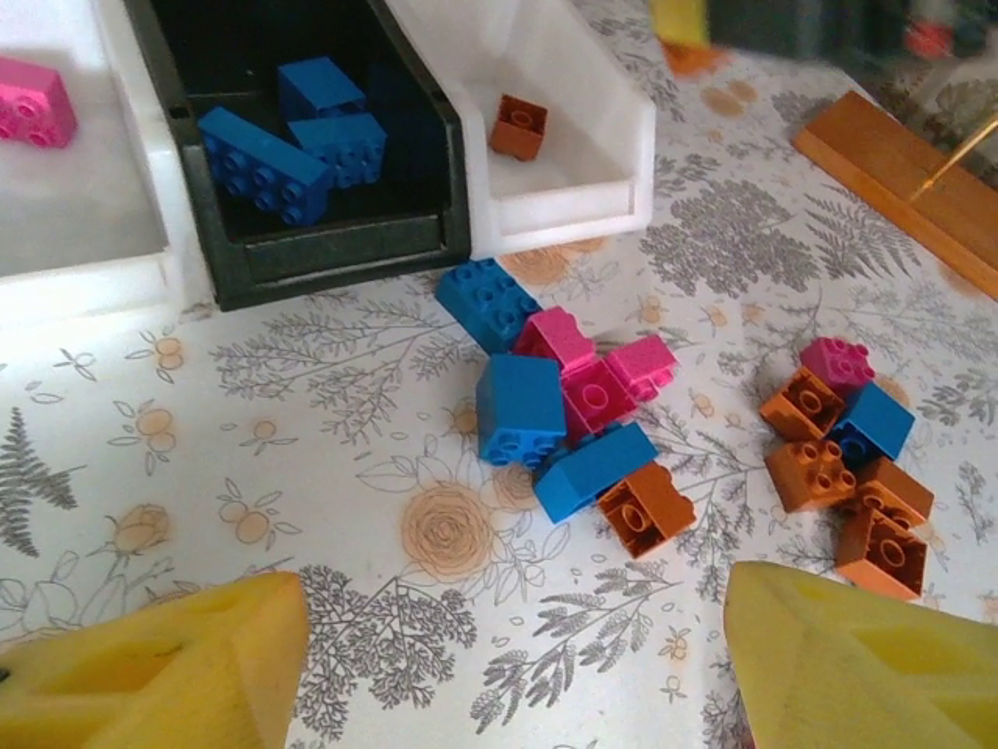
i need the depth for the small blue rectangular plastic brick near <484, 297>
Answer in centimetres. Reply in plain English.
The camera is separated from the small blue rectangular plastic brick near <484, 297> by 30.5 centimetres.
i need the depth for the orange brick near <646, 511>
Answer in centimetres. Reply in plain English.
Relative to the camera, the orange brick near <646, 511> sits at a depth of 25.5 centimetres.
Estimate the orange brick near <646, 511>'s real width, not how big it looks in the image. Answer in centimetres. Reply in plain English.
The orange brick near <646, 511> is approximately 3.4 centimetres in width.
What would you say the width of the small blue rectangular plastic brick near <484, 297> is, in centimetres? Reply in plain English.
Measured across, the small blue rectangular plastic brick near <484, 297> comes to 4.7 centimetres.
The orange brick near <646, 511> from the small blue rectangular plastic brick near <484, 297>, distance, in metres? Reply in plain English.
The orange brick near <646, 511> and the small blue rectangular plastic brick near <484, 297> sit about 0.129 metres from each other.
